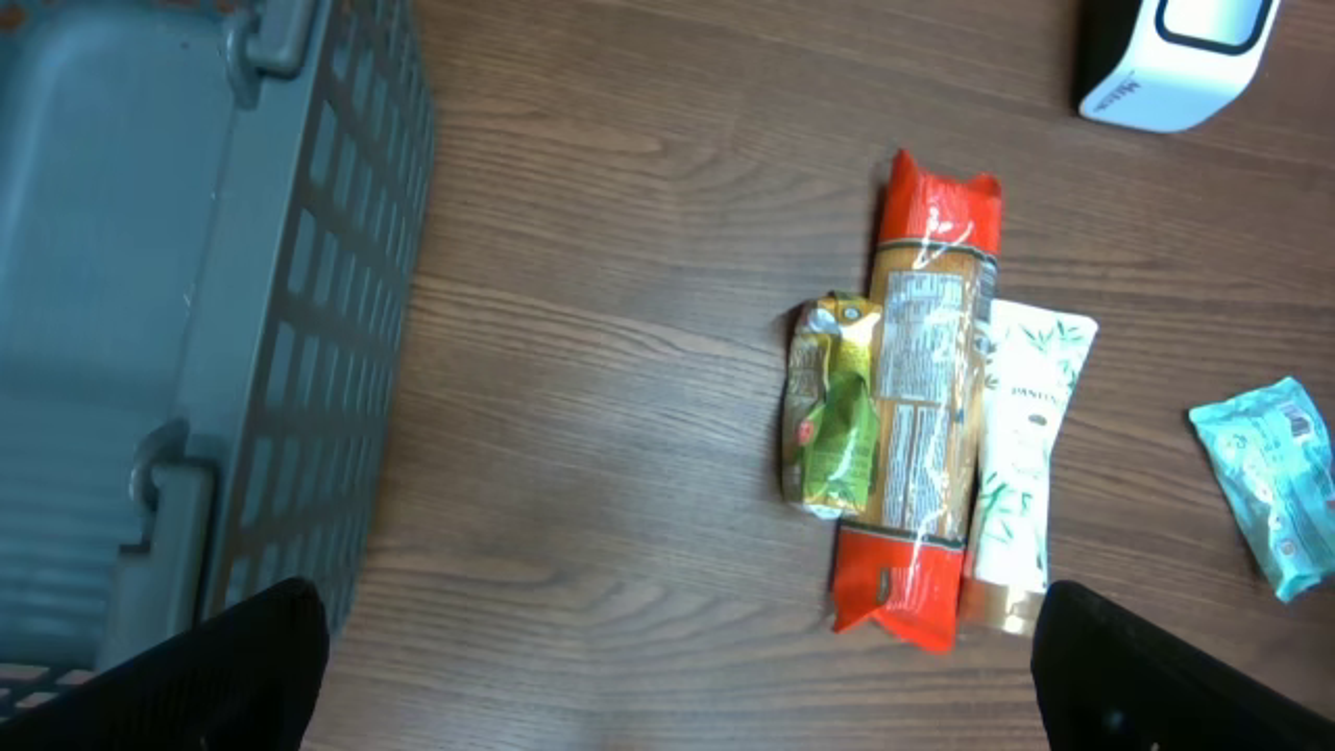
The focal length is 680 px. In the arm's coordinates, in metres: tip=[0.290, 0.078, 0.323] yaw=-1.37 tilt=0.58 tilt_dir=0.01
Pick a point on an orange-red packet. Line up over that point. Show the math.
Orange-red packet: pixel (933, 272)
Spot straight below the gripper: (602, 488)
Gap right in the image ≈ 0.200 m
Gap up in the image ≈ 0.136 m
Image right, in the arm's axes = (cos(yaw), sin(yaw)) = (cos(-1.37), sin(-1.37)) = (0.199, -0.980)
Image up, in the arm's axes = (-sin(yaw), cos(yaw)) = (0.980, 0.199)
Move = gap right · image right + gap up · image up = 0.200 · (0.199, -0.980) + 0.136 · (0.980, 0.199) = (0.173, -0.169) m
New position = tip + move = (0.290, 0.078) + (0.173, -0.169) = (0.463, -0.091) m
Distance to move = √(0.173² + (-0.169)²) = 0.242 m
Lined up before the move (within 0.02 m)? 0.242 ≥ 0.02, so no
